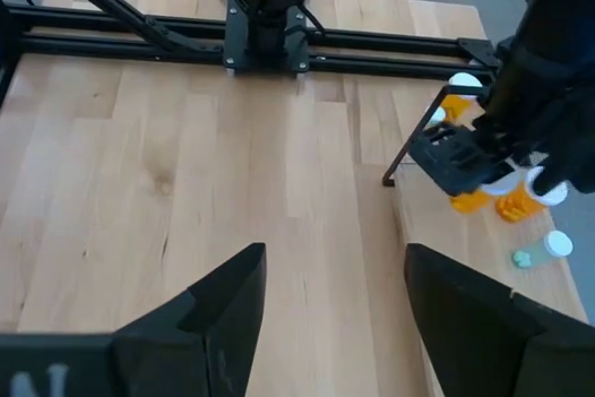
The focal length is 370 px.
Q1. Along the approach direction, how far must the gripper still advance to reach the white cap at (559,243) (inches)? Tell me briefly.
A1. The white cap at (559,243) is 9.3 in ahead.

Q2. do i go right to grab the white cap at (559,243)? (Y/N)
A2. Y

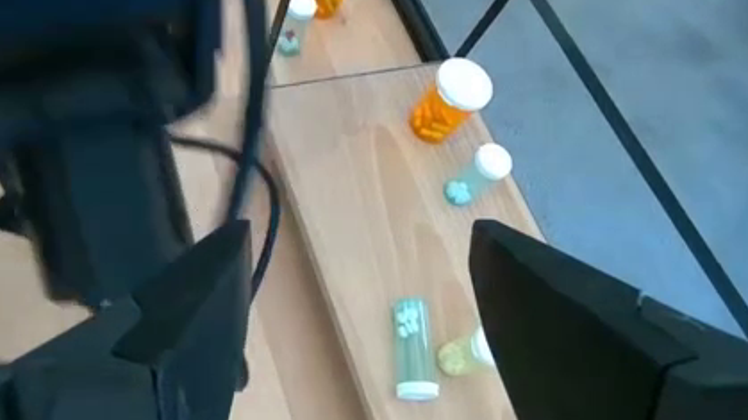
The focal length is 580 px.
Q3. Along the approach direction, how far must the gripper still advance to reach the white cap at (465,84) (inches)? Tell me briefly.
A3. The white cap at (465,84) is 13.4 in ahead.

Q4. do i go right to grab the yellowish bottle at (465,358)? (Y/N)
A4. Y

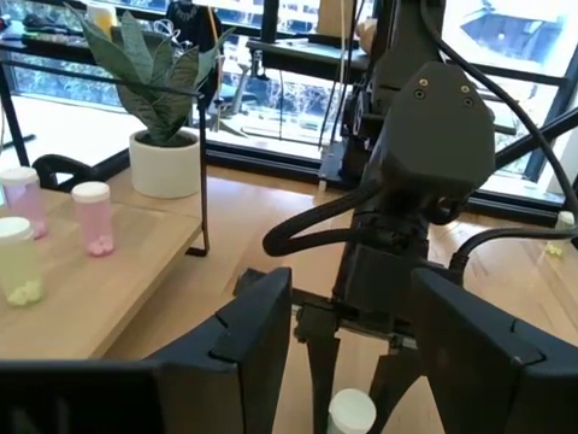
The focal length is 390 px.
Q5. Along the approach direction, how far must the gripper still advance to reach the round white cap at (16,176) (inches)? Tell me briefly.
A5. The round white cap at (16,176) is 8.6 in ahead.

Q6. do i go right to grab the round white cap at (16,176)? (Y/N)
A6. N

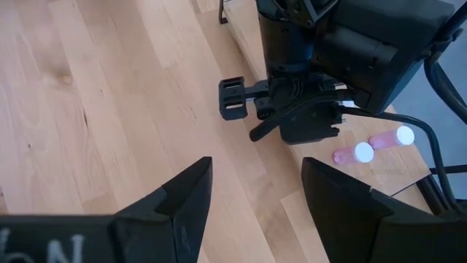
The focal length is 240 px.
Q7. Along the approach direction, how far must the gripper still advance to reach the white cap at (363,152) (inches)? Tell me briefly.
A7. The white cap at (363,152) is 7.1 in ahead.

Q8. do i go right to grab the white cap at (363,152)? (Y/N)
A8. Y

